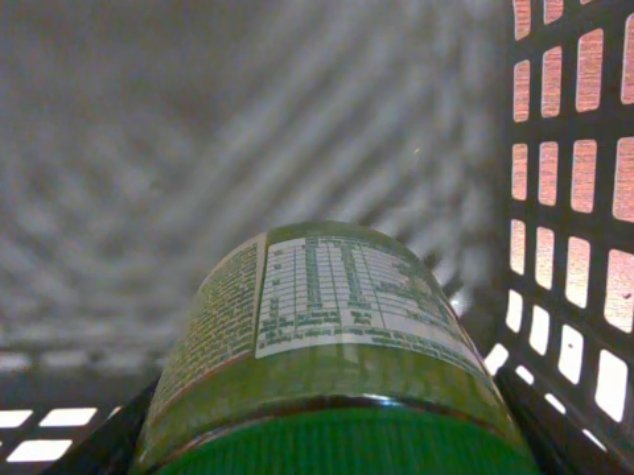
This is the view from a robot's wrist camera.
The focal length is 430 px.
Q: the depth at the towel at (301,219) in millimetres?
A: no towel in this image
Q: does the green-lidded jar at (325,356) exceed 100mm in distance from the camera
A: nope
